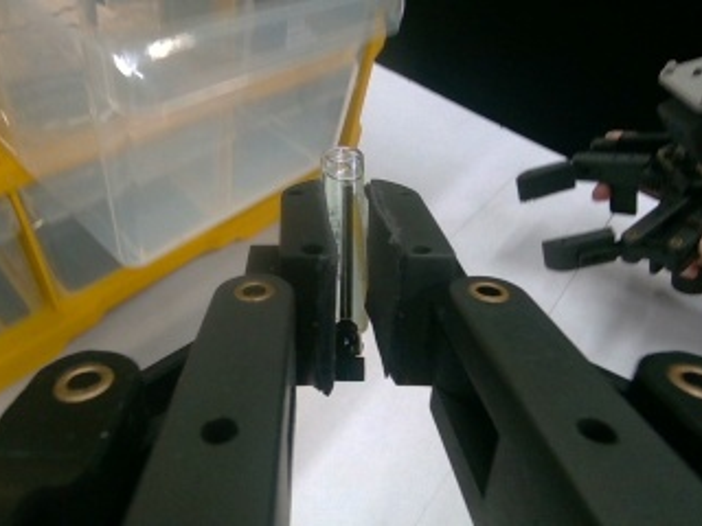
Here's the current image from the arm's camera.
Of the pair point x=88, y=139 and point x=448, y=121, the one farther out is point x=448, y=121.
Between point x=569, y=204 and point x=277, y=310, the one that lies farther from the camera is point x=569, y=204.
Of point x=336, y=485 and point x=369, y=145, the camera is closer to point x=336, y=485.
